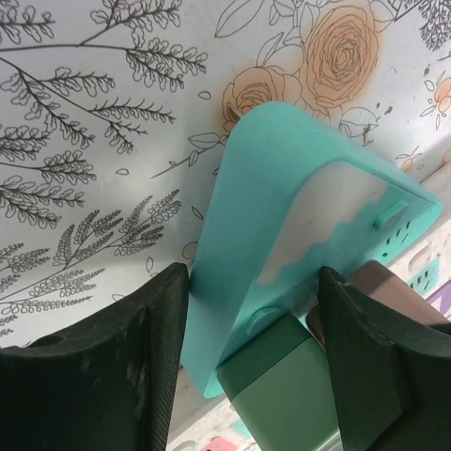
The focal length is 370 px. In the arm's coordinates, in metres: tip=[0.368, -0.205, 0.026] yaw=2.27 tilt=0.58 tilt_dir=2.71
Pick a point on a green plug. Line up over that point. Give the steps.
Green plug: at (289, 384)
Going straight down, the gripper lands at: (251, 272)
Error right in the image ~ -0.006 m, ignoring height (the point only appears right of the landing spot because of the viewpoint)
Error up in the image ~ -0.021 m
Image right, in the arm's axes = (cos(yaw), sin(yaw)) = (cos(2.27), sin(2.27)) = (-0.644, 0.765)
Image up, in the arm's axes = (-sin(yaw), cos(yaw)) = (-0.765, -0.644)
Move = error right * image right + error up * image up = -0.006 * (-0.644, 0.765) + (-0.021) * (-0.765, -0.644) = (0.020, 0.009) m
New position = tip + move = (0.368, -0.205) + (0.020, 0.009) = (0.388, -0.196) m
Distance to move = sqrt(0.020**2 + 0.009**2) = 0.022 m
Lined up before the move (within 0.02 m)? 0.022 >= 0.02, so no
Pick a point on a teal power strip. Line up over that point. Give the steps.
Teal power strip: at (261, 189)
Going straight down, the gripper lands at: (251, 272)
Error right in the image ~ -0.007 m, ignoring height (the point only appears right of the landing spot because of the viewpoint)
Error up in the image ~ 0.051 m
Image right, in the arm's axes = (cos(yaw), sin(yaw)) = (cos(2.27), sin(2.27)) = (-0.644, 0.765)
Image up, in the arm's axes = (-sin(yaw), cos(yaw)) = (-0.765, -0.644)
Move = error right * image right + error up * image up = -0.007 * (-0.644, 0.765) + 0.051 * (-0.765, -0.644) = (-0.035, -0.038) m
New position = tip + move = (0.368, -0.205) + (-0.035, -0.038) = (0.333, -0.243) m
Distance to move = sqrt((-0.035)**2 + (-0.038)**2) = 0.052 m
Lined up before the move (within 0.02 m)? 0.052 >= 0.02, so no
